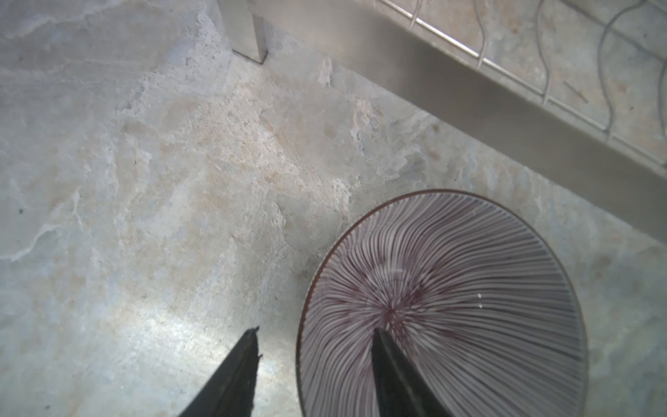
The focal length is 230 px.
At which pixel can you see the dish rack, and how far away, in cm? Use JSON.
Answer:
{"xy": [469, 94], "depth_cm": 9.2}

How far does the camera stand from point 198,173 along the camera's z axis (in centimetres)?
13.6

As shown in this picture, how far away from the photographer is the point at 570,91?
16.8 centimetres

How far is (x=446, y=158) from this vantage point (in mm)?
154

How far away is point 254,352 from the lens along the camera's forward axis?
8.7cm

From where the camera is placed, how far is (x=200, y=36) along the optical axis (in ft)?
0.468

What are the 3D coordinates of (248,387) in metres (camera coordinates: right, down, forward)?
(-0.023, 0.060, 0.083)

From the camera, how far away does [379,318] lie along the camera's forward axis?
0.129m

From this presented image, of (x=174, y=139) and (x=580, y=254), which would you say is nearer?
(x=174, y=139)

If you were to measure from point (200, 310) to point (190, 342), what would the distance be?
0.055 feet

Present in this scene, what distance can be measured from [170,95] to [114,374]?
0.148 metres

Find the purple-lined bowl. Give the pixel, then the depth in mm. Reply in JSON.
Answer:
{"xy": [451, 288], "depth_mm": 126}

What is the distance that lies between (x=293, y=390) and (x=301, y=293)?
5.1 cm

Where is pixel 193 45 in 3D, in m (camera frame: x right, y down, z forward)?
(-0.073, -0.092, 0.142)

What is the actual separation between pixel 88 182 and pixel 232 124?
8.4 centimetres

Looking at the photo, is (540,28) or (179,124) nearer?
(179,124)

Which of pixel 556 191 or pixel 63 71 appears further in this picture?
pixel 556 191

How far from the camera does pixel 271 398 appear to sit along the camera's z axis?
131 millimetres

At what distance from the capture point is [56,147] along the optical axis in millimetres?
130
